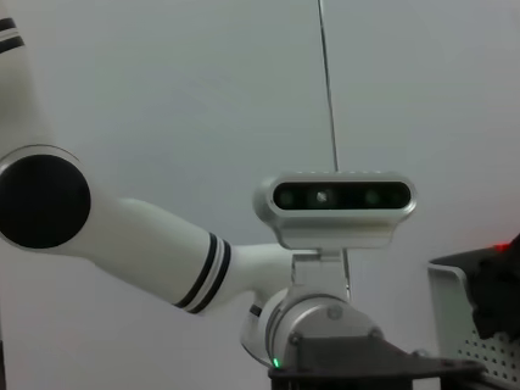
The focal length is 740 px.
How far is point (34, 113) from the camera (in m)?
0.49
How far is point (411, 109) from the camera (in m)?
0.85
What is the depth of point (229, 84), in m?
0.85
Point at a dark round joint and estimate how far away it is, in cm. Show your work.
Position in the image: (40, 196)
Edge pixels: (40, 155), (40, 248)
Size in the image = 248 − 155 = 93 px
Real size ≈ 6.0 cm
Depth = focal length × real size ÷ size in the image = 740 × 6.0 ÷ 93 = 47.7 cm
